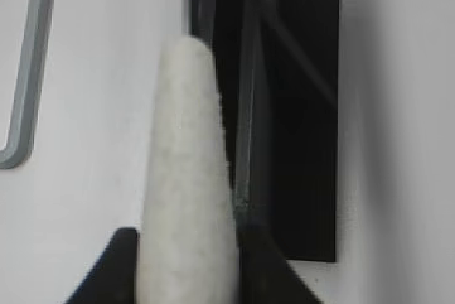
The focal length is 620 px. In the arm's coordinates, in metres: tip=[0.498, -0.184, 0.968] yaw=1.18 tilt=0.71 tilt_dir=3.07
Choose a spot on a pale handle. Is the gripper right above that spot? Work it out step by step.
Pale handle: pixel (189, 233)
Going straight down, the gripper lands at: (191, 276)
Error right in the image: about 0.005 m
Error up in the image: about 0.005 m
Image right, in the arm's axes = (cos(yaw), sin(yaw)) = (cos(1.18), sin(1.18)) = (0.381, 0.925)
Image up, in the arm's axes = (-sin(yaw), cos(yaw)) = (-0.925, 0.381)
Move = error right * image right + error up * image up = 0.005 * (0.381, 0.925) + 0.005 * (-0.925, 0.381) = (-0.003, 0.007) m
Goal = tip + move = (0.498, -0.184) + (-0.003, 0.007) = (0.495, -0.177) m
Length of the move = sqrt((-0.003)^2 + 0.007^2) = 0.008 m
Lined up (within 0.02 m)? 0.008 < 0.02, so yes
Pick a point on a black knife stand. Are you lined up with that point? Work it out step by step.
Black knife stand: pixel (264, 58)
Going straight down, the gripper lands at: (191, 276)
Error right in the image: about 0.005 m
Error up in the image: about 0.080 m
Image right, in the arm's axes = (cos(yaw), sin(yaw)) = (cos(1.18), sin(1.18)) = (0.381, 0.925)
Image up, in the arm's axes = (-sin(yaw), cos(yaw)) = (-0.925, 0.381)
Move = error right * image right + error up * image up = 0.005 * (0.381, 0.925) + 0.080 * (-0.925, 0.381) = (-0.072, 0.035) m
Goal = tip + move = (0.498, -0.184) + (-0.072, 0.035) = (0.426, -0.149) m
Length of the move = sqrt((-0.072)^2 + 0.035^2) = 0.080 m
Lined up (within 0.02 m)? 0.080 >= 0.02, so no
